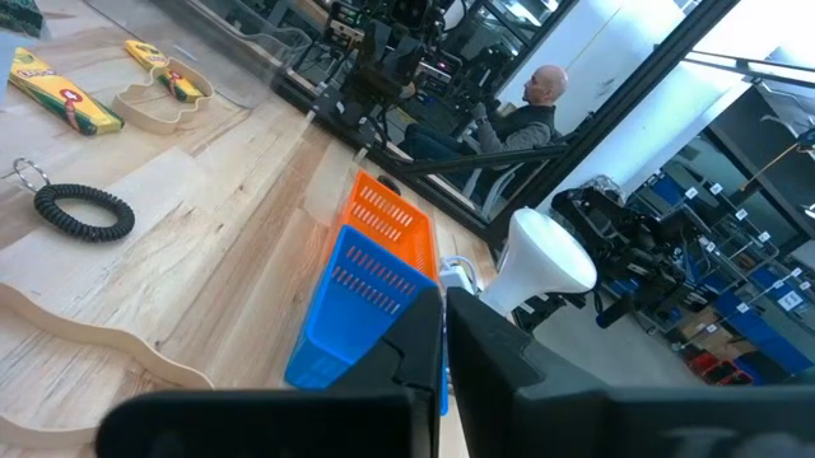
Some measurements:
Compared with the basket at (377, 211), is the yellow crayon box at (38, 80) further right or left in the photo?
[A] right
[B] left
B

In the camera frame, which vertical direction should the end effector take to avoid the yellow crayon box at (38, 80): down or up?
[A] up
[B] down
B

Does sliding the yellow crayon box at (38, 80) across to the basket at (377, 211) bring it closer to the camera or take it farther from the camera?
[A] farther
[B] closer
A

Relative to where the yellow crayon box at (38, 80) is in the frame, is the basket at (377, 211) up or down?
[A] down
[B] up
A

